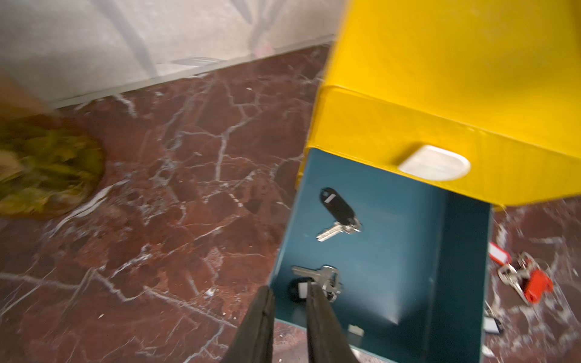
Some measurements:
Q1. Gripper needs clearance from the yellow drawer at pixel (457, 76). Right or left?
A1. left

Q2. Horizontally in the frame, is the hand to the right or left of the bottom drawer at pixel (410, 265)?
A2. left

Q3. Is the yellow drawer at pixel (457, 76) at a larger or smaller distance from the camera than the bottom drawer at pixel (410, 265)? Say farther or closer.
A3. closer

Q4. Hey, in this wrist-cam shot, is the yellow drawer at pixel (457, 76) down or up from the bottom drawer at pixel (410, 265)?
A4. up

